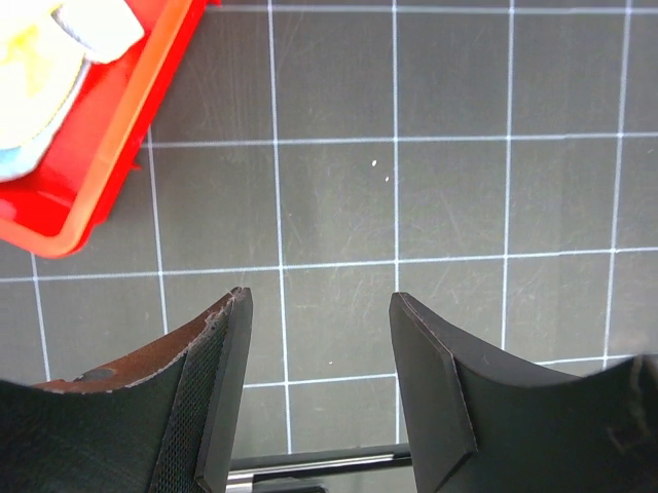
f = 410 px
1. If you stretched a string from point (199,258) straight to point (491,232), how long would it be in cm? Just the number.
26.5
2. what is distance of point (199,258) to the camera
Answer in cm. Just the number.
35.1
3. Along the viewing direction, how far away is point (151,196) in cm? Just the number.
34.1
4. Estimate, in the real 3D scene, the distance from point (461,85) to point (504,67). Answer in cm. Just the number.
4.3
5. I'd like the distance from the camera to point (491,232). Answer in cm. Just the number.
37.2
6. Camera-to-point (504,67) range in cm? Just the number.
35.4
7. How far into the scene is point (461,85), counting from the camera in cm? Just the number.
35.2
8. Need depth of point (189,141) from the camera. Answer in cm. Just the number.
33.8
